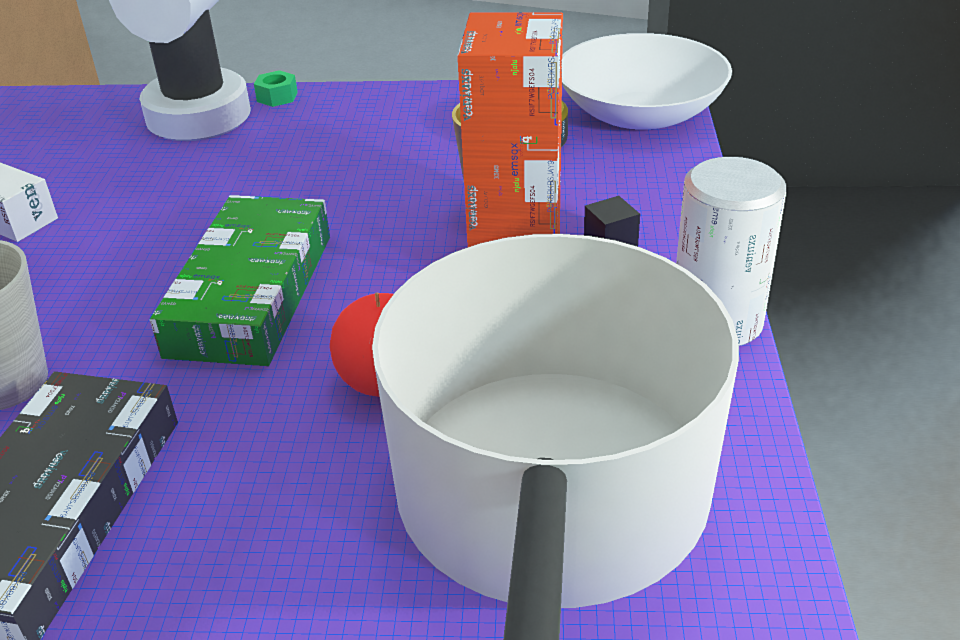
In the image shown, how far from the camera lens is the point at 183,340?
72.9cm

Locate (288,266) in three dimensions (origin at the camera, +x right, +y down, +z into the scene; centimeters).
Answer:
(-14.2, -4.0, 76.5)

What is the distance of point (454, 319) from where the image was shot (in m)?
0.657

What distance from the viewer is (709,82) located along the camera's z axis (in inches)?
39.95

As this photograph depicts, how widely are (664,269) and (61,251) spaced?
0.521 m

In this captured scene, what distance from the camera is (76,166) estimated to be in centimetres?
97.7

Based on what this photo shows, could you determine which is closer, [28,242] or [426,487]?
[426,487]

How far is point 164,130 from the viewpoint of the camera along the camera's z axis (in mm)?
1003

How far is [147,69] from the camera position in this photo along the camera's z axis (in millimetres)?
3207

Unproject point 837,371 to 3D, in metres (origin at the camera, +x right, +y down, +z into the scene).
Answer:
(0.686, 0.099, 1.975)

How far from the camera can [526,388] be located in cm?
69.9

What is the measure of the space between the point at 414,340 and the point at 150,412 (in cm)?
17.5

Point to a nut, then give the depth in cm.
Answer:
(275, 88), 105.3 cm

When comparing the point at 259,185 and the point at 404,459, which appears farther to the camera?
the point at 259,185

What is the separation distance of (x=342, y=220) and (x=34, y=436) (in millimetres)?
334

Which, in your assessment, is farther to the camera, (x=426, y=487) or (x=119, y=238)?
(x=119, y=238)

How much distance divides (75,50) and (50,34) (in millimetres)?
131

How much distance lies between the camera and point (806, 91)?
7.725 feet
